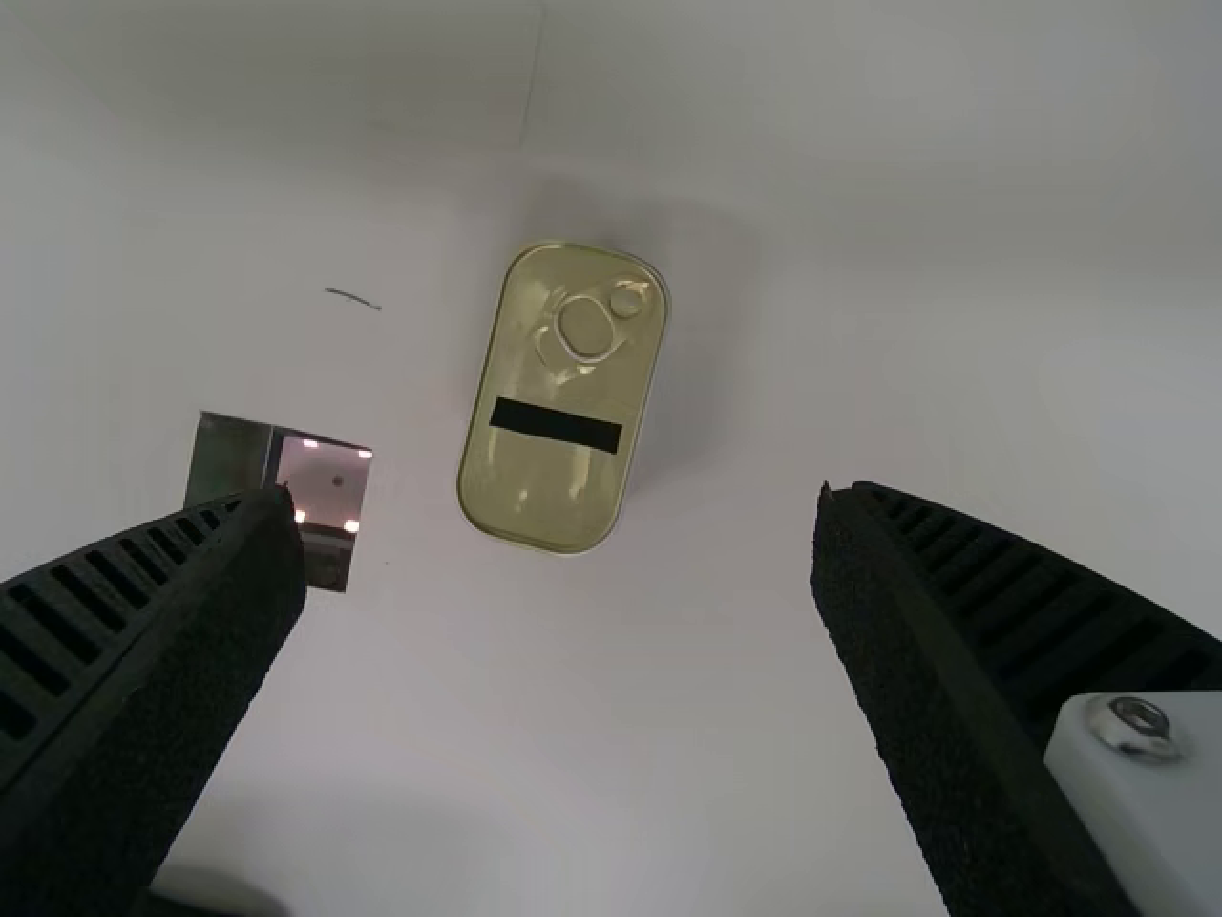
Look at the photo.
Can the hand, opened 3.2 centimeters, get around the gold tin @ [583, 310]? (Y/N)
N.

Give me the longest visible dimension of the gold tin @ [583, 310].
End to end, the gold tin @ [583, 310] spans about 10.0 centimeters.

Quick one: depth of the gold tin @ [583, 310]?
The camera sees the gold tin @ [583, 310] at a depth of 24.6 centimeters.

